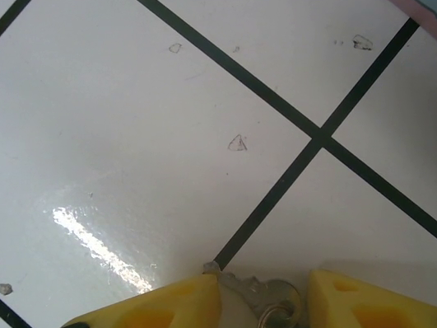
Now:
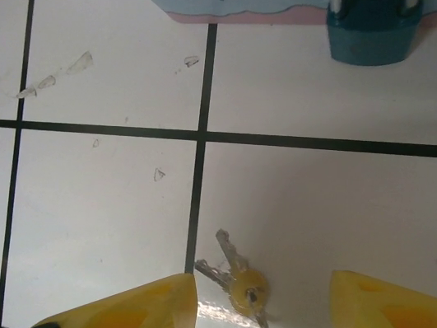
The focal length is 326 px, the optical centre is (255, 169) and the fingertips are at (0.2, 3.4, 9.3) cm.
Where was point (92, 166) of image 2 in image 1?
[151, 72]
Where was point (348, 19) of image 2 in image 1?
out of view
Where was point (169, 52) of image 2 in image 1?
[343, 14]
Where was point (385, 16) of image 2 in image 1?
out of view
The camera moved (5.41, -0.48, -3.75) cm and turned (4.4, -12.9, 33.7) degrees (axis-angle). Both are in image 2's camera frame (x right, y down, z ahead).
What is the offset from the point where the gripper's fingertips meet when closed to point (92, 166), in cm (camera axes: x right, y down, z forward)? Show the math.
Same point in image 1: (151, 72)
Lens distortion: small
With the camera's turn undone = (151, 72) rotated by (-4.4, 12.9, -33.7) degrees = (198, 150)
Shift in x = 198 - 92 = 106 px
Pixels from centre = 198 - 255 = -57 px
Depth = (focal length * move right - pixels from centre * move ahead) / shift = (326 * 5.41 - (-57) * (-3.75)) / 106 = (1763.66 - 213.75) / 106 = 1549.91 / 106 = 14.6 cm
Right of the camera = (x - centre x) * depth / focal length = (92 - 255) * 14.6 / 326 = -7.3 cm
Down from the camera = (y - centre y) * depth / focal length = (166 - 169) * 14.6 / 326 = -0.1 cm
From the fingertips = (right, down, depth) - fingertips = (-7.3, -0.1, 14.6) - (0.2, 3.4, 9.3) = (-7.5, -3.5, 5.3) cm
Between the fingers? no
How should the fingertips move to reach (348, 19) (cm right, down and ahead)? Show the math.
Same point in image 1: out of view, so can't triangulate
Depth ~ 8.8 cm
Right of the camera = (x - centre x) * depth / focal length = (348 - 255) * 8.8 / 326 = 2.5 cm
Down from the camera = (y - centre y) * depth / focal length = (19 - 169) * 8.8 / 326 = -4.0 cm
From the fingertips = (right, down, depth) - fingertips = (2.5, -4.0, 8.8) - (0.2, 3.4, 9.3) = (2.3, -7.4, -0.5) cm
Between the fingers? no
